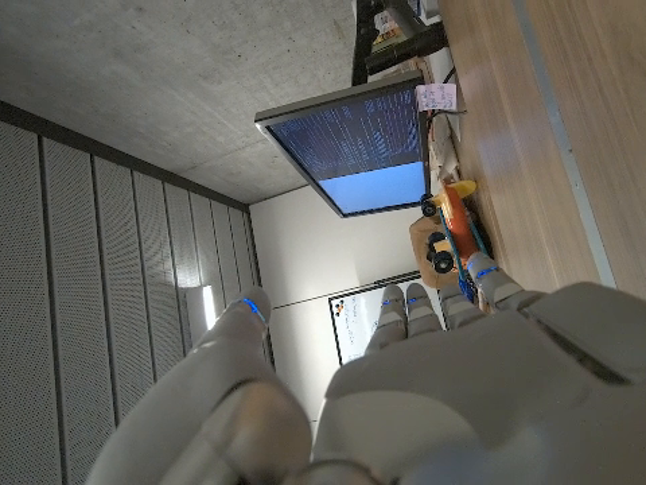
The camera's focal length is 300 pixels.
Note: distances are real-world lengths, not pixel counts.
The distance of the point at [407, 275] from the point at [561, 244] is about 1.89 m.
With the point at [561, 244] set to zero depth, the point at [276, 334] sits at 2.23 m.
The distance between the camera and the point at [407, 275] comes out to 2.12 m.
